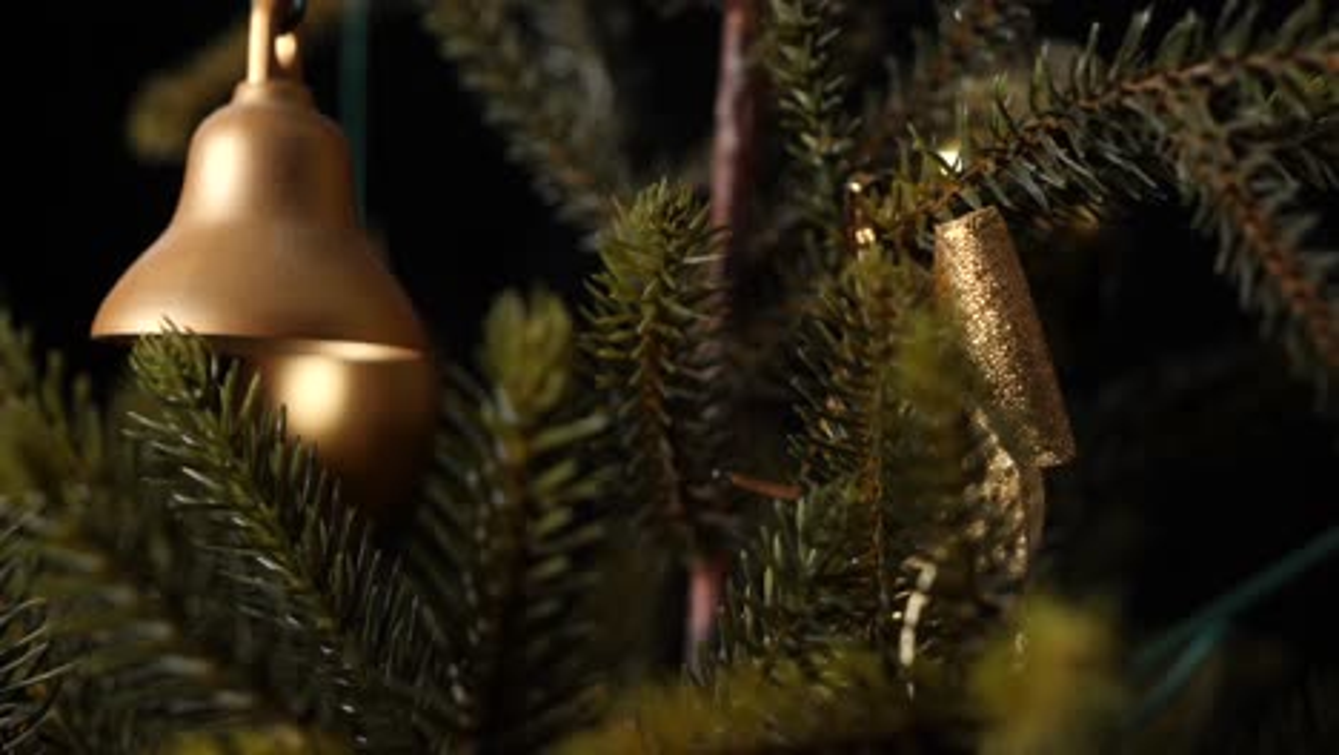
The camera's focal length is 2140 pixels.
The brass bell rim @ [284, 347] length?
Answer:
62mm
Looking at the gold glitter ribbon, how wide is it?
Answer:
13mm
